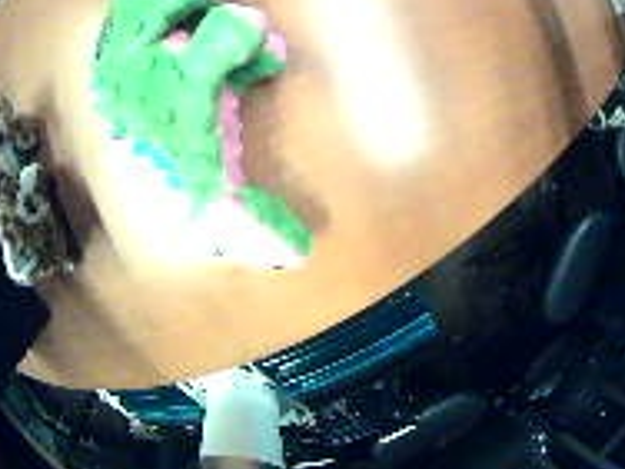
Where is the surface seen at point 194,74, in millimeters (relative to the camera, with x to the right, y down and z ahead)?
(-72, -83, 118)

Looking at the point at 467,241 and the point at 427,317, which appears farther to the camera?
the point at 467,241

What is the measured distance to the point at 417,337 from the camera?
1.143 ft

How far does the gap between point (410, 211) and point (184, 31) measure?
239 millimetres

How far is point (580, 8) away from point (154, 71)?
0.602 m

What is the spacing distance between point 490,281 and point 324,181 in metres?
1.523

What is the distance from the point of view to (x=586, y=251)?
655 millimetres

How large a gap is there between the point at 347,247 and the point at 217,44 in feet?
0.620

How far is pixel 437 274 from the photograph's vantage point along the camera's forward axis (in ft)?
3.950

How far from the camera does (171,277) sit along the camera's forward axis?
0.762 ft

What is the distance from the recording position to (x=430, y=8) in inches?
5.87

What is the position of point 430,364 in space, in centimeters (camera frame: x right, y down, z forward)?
(63.1, 81.5, 136.6)

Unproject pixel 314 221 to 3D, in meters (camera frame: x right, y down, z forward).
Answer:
(0.001, -0.011, 0.221)

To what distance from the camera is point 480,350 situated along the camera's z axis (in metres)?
1.465

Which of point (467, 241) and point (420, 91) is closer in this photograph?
point (420, 91)

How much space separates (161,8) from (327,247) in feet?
0.724

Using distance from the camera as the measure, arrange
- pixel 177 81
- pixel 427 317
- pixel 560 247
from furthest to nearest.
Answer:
pixel 560 247 → pixel 427 317 → pixel 177 81

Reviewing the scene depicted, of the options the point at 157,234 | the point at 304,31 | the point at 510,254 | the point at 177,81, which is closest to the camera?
the point at 177,81

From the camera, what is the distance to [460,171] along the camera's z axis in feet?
0.710

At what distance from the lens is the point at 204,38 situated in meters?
0.108

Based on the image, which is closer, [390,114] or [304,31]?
[304,31]

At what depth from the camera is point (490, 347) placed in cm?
141.1

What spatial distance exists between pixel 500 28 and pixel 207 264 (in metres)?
0.393
